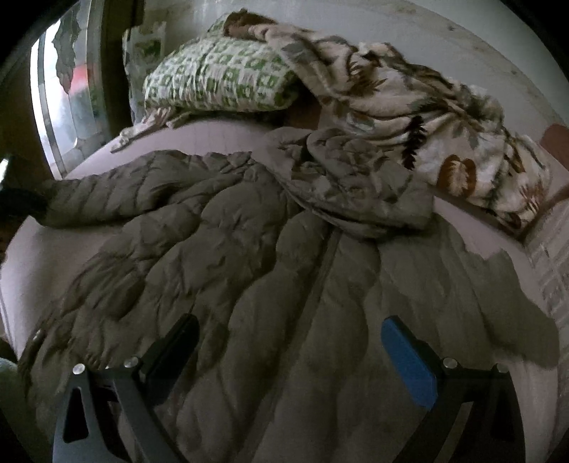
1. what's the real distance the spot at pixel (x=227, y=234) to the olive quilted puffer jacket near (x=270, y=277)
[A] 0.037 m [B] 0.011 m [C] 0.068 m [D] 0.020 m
C
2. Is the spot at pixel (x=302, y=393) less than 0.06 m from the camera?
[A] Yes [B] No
B
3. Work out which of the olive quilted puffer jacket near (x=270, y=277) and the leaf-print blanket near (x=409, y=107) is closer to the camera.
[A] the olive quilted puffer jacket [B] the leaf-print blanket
A
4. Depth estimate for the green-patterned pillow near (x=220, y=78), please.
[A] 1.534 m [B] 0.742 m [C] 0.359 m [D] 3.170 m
C
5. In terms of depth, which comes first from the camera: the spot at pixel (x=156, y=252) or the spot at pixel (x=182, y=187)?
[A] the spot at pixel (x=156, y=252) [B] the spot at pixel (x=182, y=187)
A
